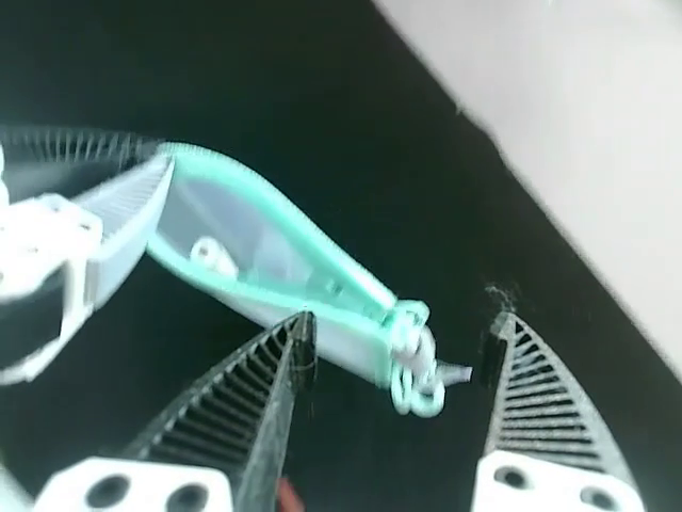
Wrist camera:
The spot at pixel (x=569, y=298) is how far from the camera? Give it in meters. 0.448 meters.
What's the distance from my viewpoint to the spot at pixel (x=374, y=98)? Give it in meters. 0.501 meters.
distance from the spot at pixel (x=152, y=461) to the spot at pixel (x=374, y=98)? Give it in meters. 0.469 meters.
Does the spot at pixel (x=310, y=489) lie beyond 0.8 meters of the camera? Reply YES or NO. NO.
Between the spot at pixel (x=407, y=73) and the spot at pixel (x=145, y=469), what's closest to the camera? The spot at pixel (x=145, y=469).
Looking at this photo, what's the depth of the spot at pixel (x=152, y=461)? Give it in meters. 0.079 meters.
